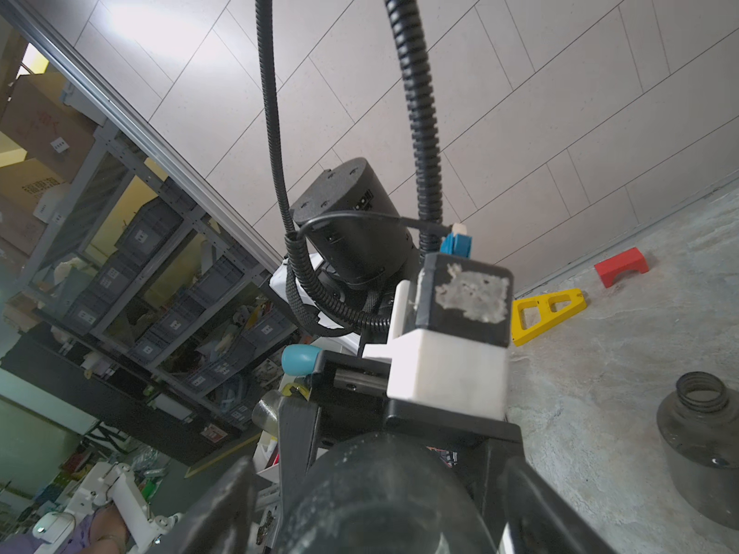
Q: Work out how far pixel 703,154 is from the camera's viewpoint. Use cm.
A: 52.6
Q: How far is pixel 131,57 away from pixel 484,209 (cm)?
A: 67.4
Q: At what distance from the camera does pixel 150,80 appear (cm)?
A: 57.6
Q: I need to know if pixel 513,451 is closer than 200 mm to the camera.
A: Yes
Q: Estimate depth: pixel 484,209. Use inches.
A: 24.4
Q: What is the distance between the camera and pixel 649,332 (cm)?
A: 41.3
